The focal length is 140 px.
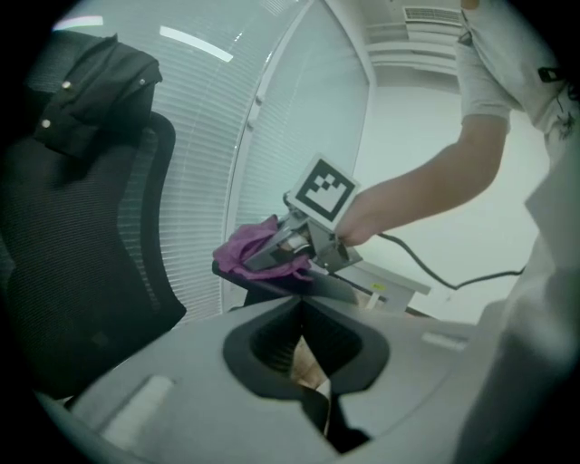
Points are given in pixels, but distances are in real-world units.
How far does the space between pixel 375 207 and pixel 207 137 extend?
0.490 m

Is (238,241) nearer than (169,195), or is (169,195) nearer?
(238,241)

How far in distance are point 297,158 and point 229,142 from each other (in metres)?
0.355

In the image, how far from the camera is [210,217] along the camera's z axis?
44.3 cm

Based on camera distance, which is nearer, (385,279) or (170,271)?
(385,279)

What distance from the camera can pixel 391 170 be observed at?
106.2 centimetres

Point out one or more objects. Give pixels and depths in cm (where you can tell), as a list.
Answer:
- dark armrest (308, 289)
- cloth (237, 249): 17.8 cm

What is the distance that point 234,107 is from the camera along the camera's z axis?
1.153 feet

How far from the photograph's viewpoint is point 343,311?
81 millimetres

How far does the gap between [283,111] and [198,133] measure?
37.5 cm

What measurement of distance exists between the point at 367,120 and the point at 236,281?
176.6 cm

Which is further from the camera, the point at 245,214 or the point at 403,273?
the point at 403,273

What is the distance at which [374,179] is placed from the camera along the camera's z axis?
1.148m

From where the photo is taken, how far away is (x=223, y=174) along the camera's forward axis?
0.426 m

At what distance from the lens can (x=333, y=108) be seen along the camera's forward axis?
28.04 inches

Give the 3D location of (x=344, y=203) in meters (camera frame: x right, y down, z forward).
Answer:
(0.057, -0.030, 0.146)

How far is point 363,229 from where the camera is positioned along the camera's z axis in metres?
0.165

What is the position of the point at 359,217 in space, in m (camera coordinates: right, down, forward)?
(0.079, -0.016, 0.156)
